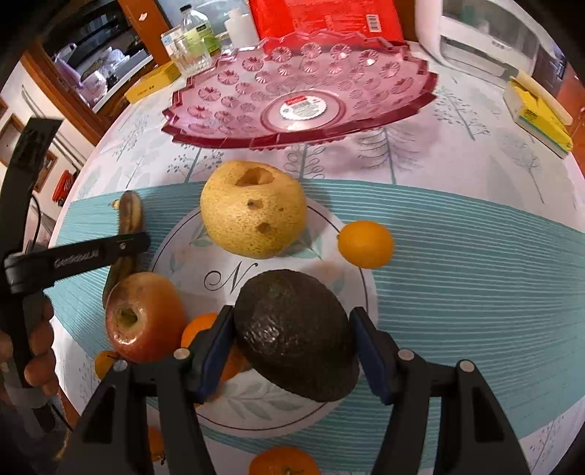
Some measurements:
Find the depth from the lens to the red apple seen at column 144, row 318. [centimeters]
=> It's about 11.2 centimeters away.
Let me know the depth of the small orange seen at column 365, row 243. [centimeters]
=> It's 12.9 centimeters away.
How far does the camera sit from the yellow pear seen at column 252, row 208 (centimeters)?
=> It's roughly 11.6 centimeters from the lens.
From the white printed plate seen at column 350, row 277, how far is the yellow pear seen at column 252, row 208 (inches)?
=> About 3.2 inches.
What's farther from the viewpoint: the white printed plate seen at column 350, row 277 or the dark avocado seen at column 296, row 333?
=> I'd go with the white printed plate.
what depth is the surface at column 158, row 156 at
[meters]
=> It's roughly 0.252 meters from the lens.
